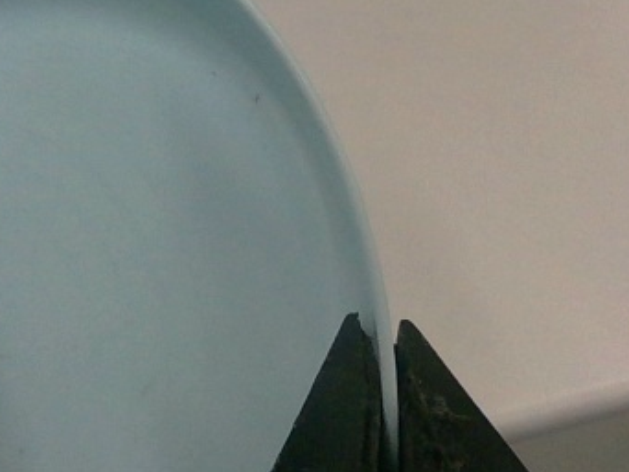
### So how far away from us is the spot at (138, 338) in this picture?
It's 12.0 cm away.

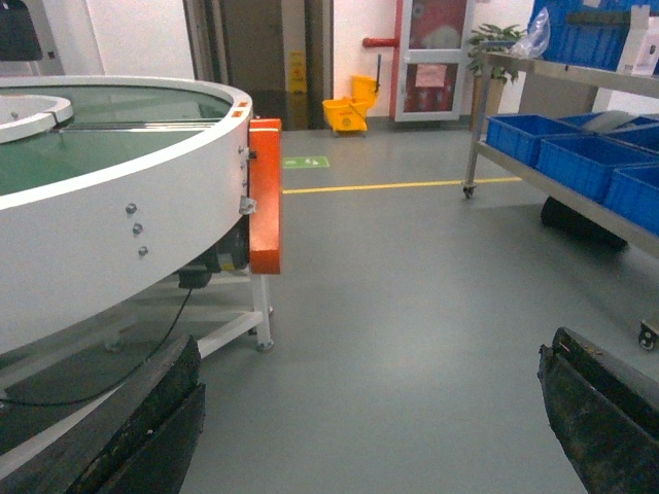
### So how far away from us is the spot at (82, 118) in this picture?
It's 126.2 cm away.

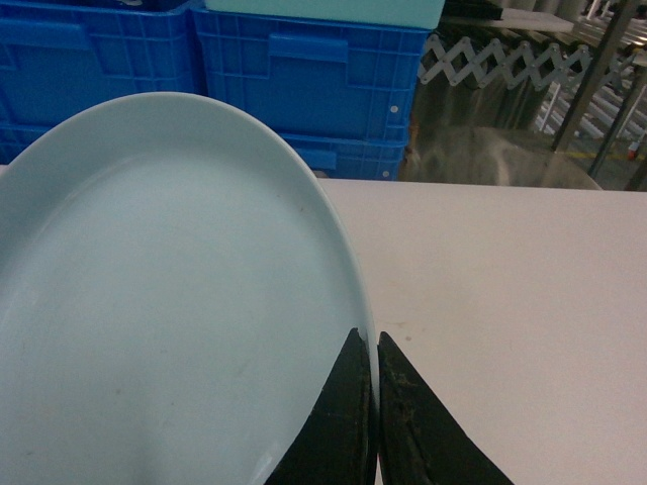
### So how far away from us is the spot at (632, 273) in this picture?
It's 51.1 cm away.

